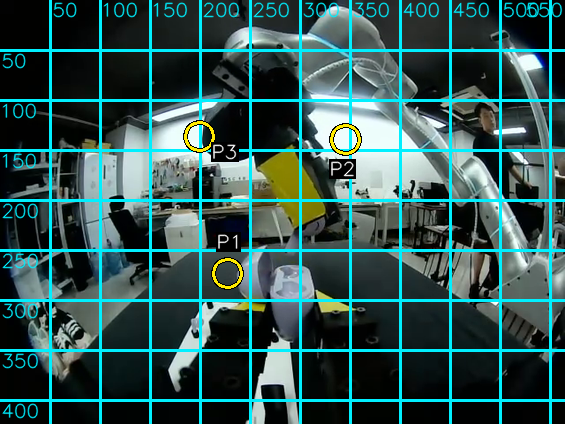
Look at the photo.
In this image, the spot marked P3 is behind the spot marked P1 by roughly 2.33 m.
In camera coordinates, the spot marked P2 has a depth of 3.00 m.
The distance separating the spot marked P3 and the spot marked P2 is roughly 2.64 m.
